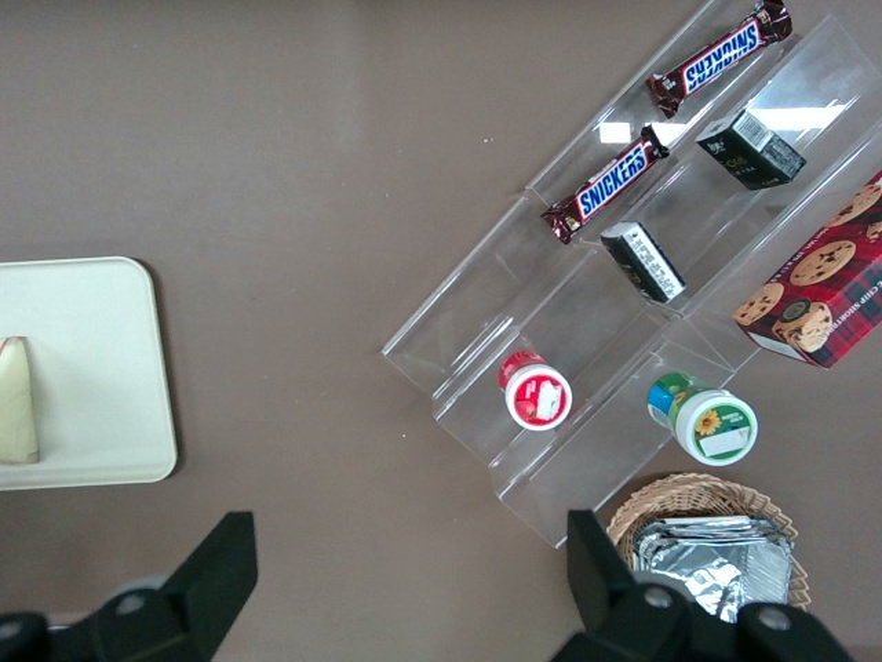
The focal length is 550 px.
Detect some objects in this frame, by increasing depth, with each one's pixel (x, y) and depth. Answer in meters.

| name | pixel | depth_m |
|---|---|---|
| white green-labeled jar | [714, 426] | 0.386 |
| small red white jar | [538, 397] | 0.400 |
| small black box | [629, 243] | 0.438 |
| small black box | [743, 145] | 0.439 |
| chocolate bar | [569, 214] | 0.497 |
| clear plastic organizer | [520, 287] | 0.594 |
| wicker basket | [688, 494] | 0.609 |

